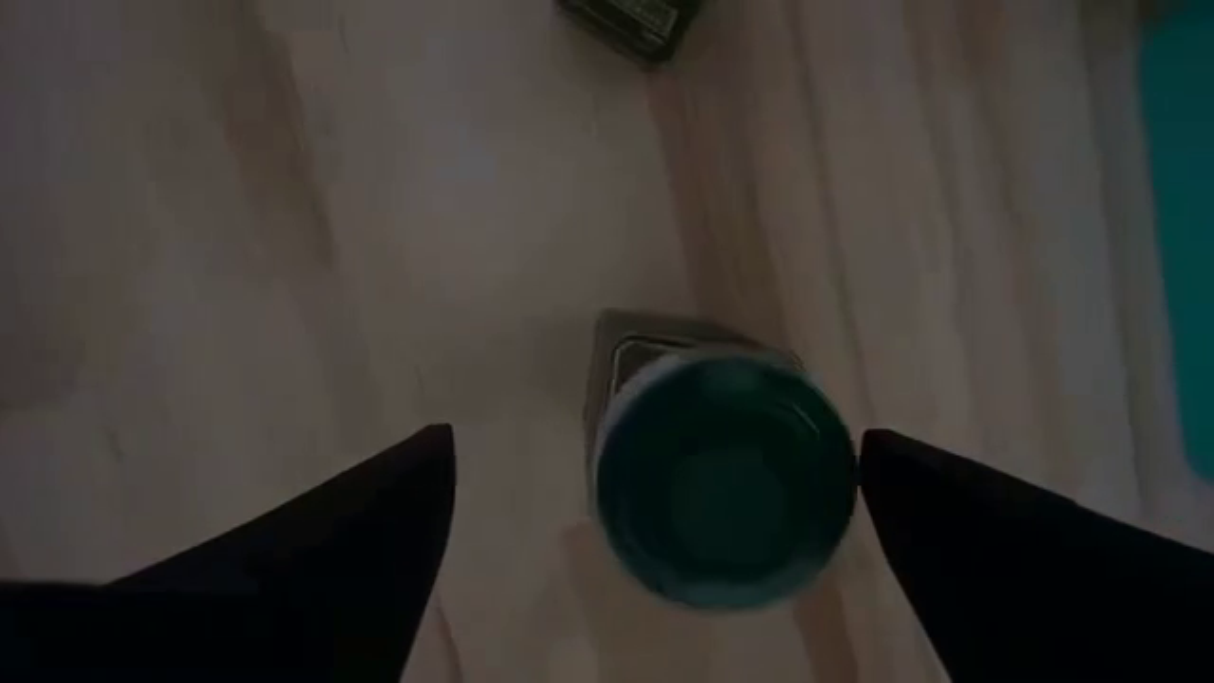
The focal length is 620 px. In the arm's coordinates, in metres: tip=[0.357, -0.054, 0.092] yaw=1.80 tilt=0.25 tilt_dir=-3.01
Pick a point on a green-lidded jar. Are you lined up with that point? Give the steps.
Green-lidded jar: pixel (717, 439)
Where the gripper would land: (671, 449)
Error right in the picture ≈ 0.006 m
Error up in the picture ≈ 0.005 m
Picture right, in the arm's axes = (cos(yaw), sin(yaw)) = (cos(1.80), sin(1.80)) = (-0.227, 0.974)
Picture up, in the arm's axes = (-sin(yaw), cos(yaw)) = (-0.974, -0.227)
Move = error right × picture right + error up × picture up = 0.006 × (-0.227, 0.974) + 0.005 × (-0.974, -0.227) = (-0.006, 0.005) m
Goal = tip + move = (0.357, -0.054) + (-0.006, 0.005) = (0.351, -0.049) m
Distance to move = √((-0.006)² + 0.005²) = 0.008 m
Lined up (within 0.02 m)? 0.008 < 0.02, so yes
